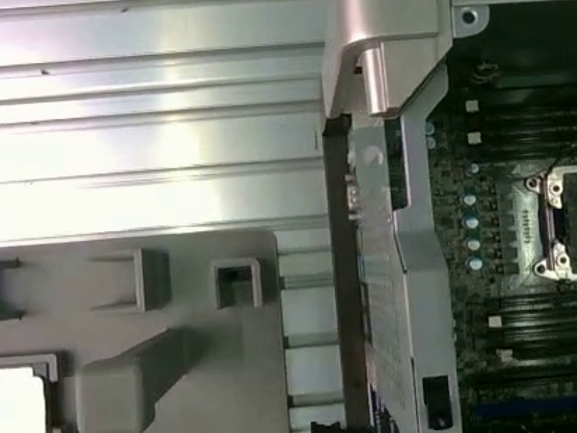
Checking: how far is the bright square at (x=11, y=407) from my camera right now?
Answer: 35 cm
camera distance: pixel (x=413, y=102) less than pixel (x=63, y=212)? Write 1 for yes and 0 for no.
Answer: 1
depth of pixel (x=460, y=217)
Answer: 36 cm
Estimate how far pixel (x=63, y=212) lies from the bright square at (x=11, y=407) in the physical scene.
Answer: 13 cm
How far off is pixel (x=490, y=320) from pixel (x=429, y=93)?
Answer: 17 cm
Pixel (x=3, y=70) or pixel (x=490, y=320): which one is nearer the camera?
Answer: pixel (x=490, y=320)
depth from camera for pixel (x=429, y=93)
Answer: 22 cm
Is pixel (x=16, y=131) at less than 28 cm from the camera? Write 1 for yes and 0 for no.
Answer: 0
